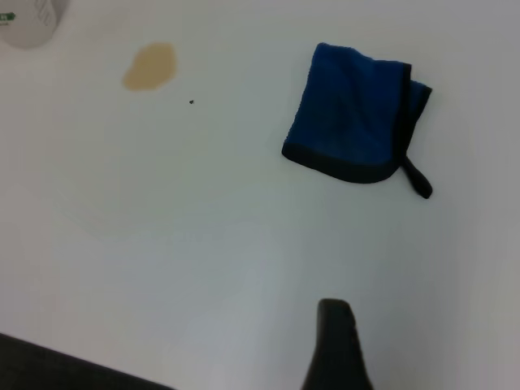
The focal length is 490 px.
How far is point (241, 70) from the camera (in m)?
0.48
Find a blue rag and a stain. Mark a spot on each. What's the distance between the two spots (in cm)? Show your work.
Blue rag: at (361, 106), depth ≈ 45.2 cm
Stain: at (154, 67), depth ≈ 48.5 cm
Offset across the image ≈ 20.0 cm
Depth offset = 48.5 − 45.2 = 3.3 cm
Total distance = √(offset across the image² + depth offset²) = √(20.0² + 3.3²) = 20.3 cm
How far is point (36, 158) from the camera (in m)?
0.46
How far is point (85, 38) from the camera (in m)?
0.49
